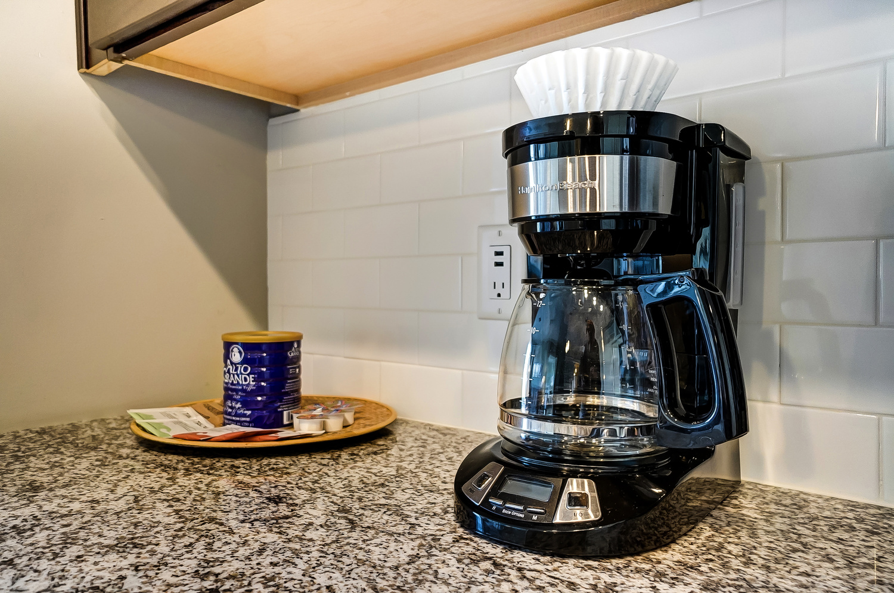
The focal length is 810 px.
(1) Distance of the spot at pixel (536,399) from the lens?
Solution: approx. 69.8 centimetres
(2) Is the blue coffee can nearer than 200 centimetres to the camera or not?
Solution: yes
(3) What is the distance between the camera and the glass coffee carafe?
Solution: approx. 68.5 centimetres
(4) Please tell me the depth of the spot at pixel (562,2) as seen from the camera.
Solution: approx. 86.5 centimetres
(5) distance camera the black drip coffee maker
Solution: approx. 67.9 centimetres
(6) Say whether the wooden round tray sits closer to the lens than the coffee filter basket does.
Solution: no
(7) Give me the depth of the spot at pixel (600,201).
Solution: approx. 63.1 centimetres
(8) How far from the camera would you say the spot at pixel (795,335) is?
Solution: approx. 76.2 centimetres
